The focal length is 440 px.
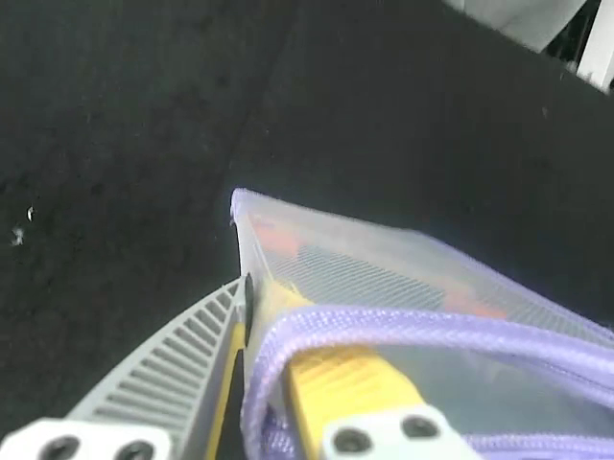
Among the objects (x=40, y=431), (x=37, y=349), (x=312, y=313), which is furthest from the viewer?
(x=37, y=349)

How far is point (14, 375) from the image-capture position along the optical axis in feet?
0.831

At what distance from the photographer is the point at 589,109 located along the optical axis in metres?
0.326

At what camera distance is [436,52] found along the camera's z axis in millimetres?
312

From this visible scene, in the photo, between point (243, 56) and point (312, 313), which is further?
point (243, 56)

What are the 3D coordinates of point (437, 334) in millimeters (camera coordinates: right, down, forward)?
(35, 27, 107)

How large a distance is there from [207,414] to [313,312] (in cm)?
3.1

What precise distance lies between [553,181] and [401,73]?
13.5 centimetres

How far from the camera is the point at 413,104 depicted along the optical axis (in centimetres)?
30.6

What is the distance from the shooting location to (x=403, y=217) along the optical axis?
0.298 meters

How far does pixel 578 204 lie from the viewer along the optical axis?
319 millimetres

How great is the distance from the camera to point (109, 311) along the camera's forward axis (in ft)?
0.867

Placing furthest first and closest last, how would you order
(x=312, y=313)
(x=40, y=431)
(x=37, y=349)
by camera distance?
(x=37, y=349) → (x=312, y=313) → (x=40, y=431)

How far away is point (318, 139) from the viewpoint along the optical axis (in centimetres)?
29.4

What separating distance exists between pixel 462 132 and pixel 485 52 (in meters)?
0.063

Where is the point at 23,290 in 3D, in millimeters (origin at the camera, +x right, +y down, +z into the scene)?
(-161, 39, 258)

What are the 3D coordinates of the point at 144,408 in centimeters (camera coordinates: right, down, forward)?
(-2.8, 3.5, 8.2)

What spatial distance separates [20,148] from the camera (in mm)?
264

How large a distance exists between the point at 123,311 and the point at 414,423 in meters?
0.228

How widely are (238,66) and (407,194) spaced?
0.142 m

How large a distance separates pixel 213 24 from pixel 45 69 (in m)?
0.108

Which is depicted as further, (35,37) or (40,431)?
(35,37)

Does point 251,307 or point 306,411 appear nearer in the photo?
point 306,411
